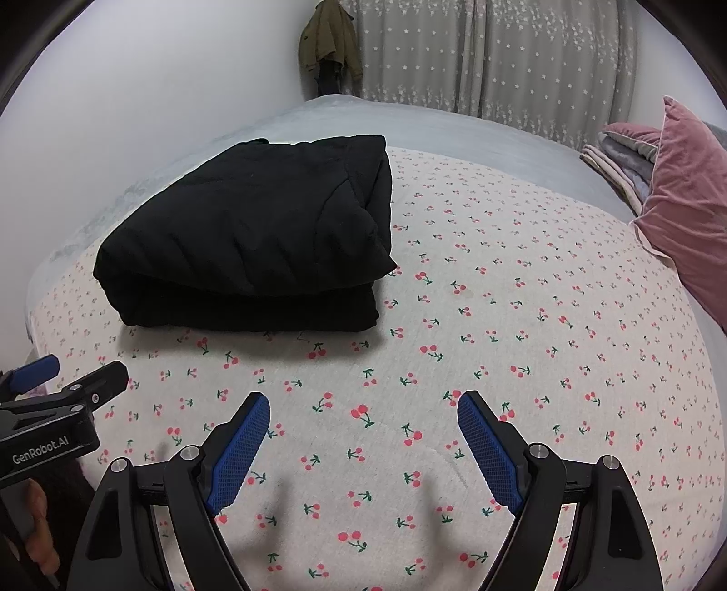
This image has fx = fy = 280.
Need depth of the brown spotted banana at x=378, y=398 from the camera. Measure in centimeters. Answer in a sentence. I'd need a view that shows the brown spotted banana, and this one doesn't.
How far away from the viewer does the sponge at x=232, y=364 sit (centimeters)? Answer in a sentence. I don't see any sponge in this image.
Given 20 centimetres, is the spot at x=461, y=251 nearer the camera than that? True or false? False
